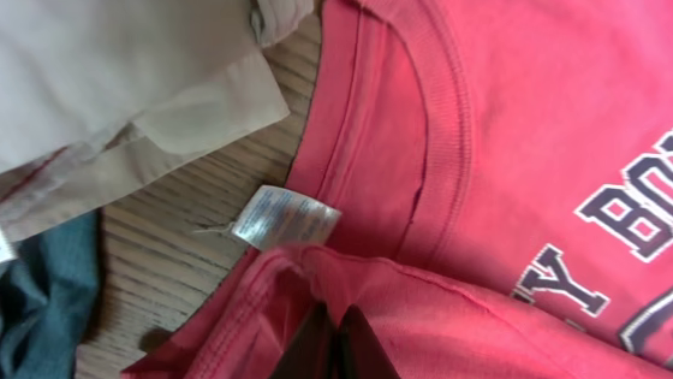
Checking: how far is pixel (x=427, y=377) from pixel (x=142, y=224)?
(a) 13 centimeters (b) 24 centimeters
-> a
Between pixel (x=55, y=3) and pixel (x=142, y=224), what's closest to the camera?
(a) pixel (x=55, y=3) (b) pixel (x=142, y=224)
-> a
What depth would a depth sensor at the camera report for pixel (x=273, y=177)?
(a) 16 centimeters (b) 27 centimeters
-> a
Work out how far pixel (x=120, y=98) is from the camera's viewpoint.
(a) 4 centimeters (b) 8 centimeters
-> b
